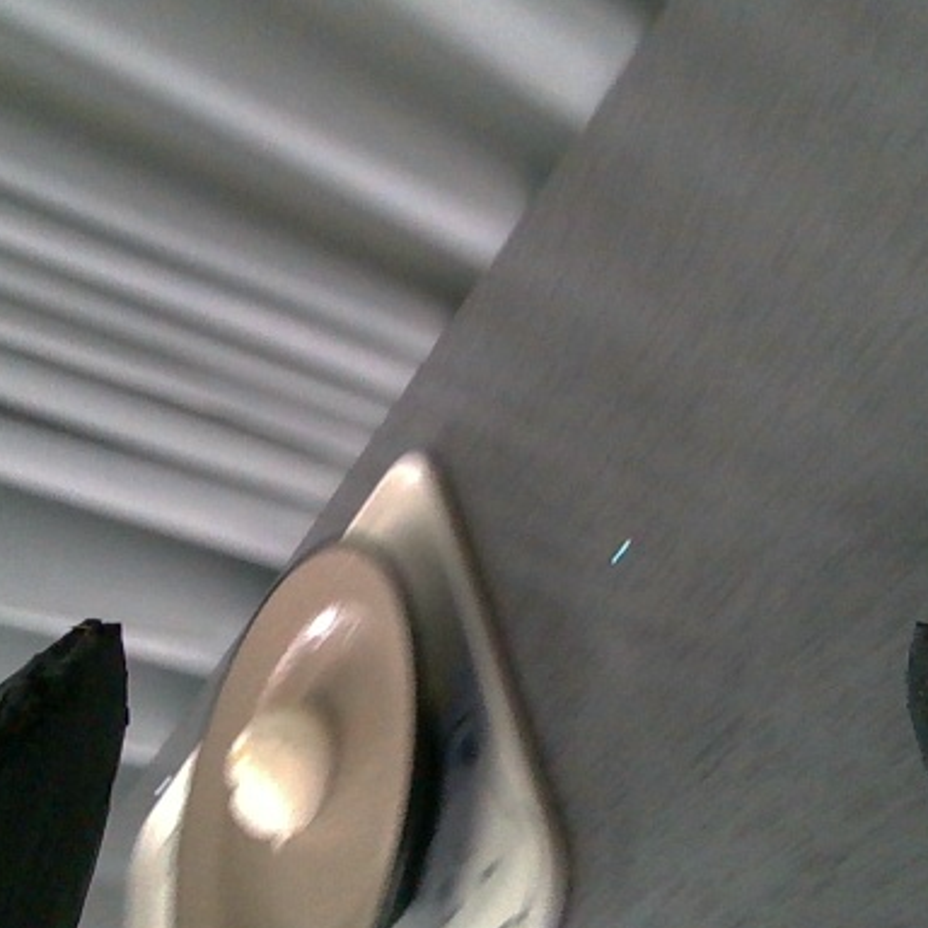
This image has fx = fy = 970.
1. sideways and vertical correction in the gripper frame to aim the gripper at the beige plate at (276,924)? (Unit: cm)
7.0 cm to the left, 33.5 cm down
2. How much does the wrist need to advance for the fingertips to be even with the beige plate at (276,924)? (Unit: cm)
18.5 cm
